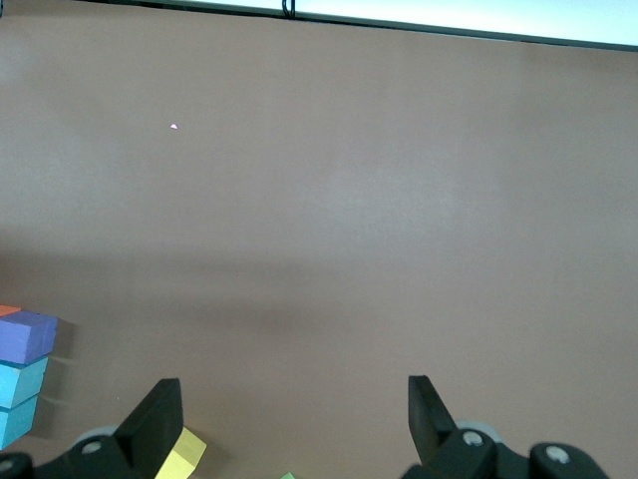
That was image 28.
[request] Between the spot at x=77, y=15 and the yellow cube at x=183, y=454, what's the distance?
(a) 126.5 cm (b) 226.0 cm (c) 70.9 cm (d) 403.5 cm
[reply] c
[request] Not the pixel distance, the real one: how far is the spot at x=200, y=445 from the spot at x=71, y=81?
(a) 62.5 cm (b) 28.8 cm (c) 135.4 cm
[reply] a
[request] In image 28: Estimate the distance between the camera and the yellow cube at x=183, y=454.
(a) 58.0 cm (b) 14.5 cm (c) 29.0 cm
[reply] a
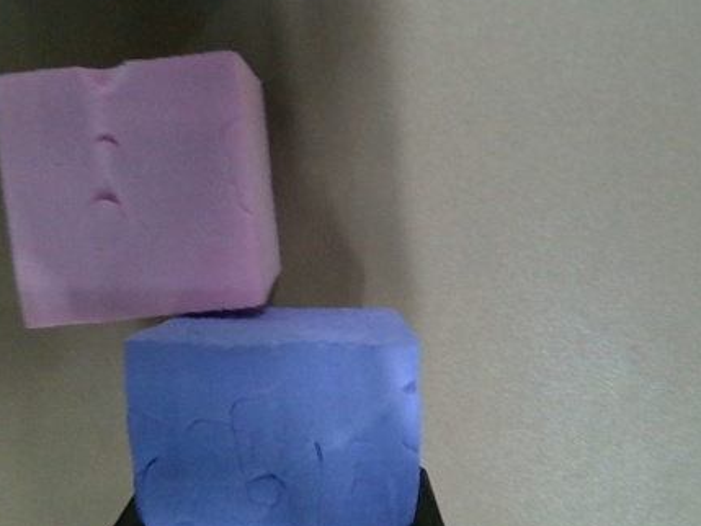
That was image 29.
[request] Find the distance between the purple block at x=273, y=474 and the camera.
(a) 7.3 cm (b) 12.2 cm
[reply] b
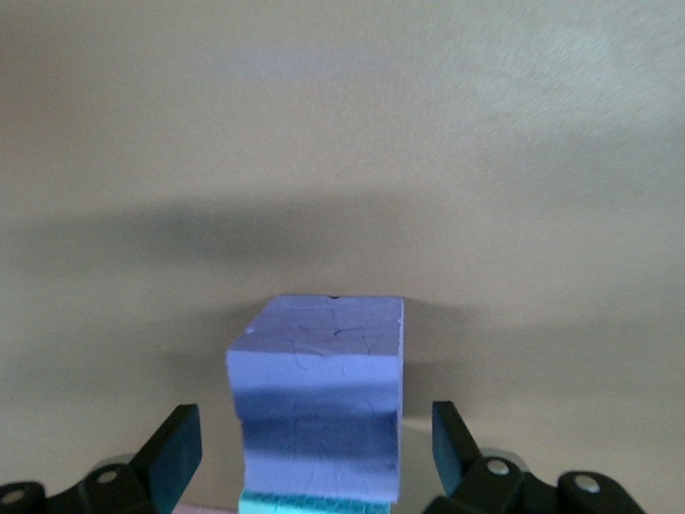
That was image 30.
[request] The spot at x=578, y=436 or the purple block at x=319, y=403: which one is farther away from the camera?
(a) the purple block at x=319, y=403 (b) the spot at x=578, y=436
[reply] b
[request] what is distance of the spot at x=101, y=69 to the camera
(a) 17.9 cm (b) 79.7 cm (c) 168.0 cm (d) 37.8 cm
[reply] a
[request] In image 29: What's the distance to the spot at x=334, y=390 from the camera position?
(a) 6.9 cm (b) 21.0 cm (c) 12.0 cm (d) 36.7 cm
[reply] c
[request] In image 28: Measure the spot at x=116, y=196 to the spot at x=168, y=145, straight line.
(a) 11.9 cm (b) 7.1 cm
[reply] a
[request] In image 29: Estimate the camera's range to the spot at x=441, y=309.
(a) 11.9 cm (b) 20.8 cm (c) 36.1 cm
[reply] b
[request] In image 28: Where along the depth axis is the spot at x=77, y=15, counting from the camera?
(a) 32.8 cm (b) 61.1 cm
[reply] b
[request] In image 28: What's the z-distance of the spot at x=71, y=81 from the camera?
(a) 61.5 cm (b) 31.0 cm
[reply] a
